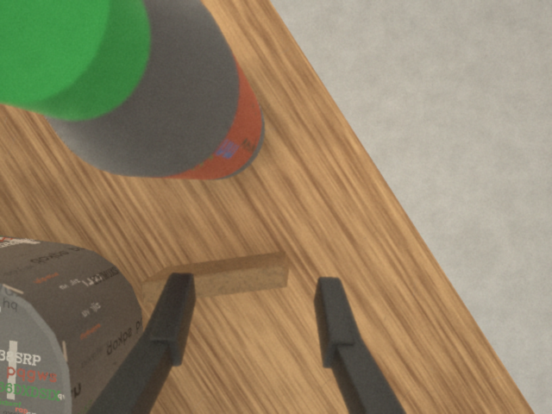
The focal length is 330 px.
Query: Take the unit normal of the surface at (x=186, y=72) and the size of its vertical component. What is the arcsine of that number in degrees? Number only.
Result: 28
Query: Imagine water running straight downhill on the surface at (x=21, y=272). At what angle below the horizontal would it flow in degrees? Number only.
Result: 89
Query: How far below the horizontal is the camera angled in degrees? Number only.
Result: 84
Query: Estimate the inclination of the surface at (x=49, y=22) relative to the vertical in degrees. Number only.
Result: 90
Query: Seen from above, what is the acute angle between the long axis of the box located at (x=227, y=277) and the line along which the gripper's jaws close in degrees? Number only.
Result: 11
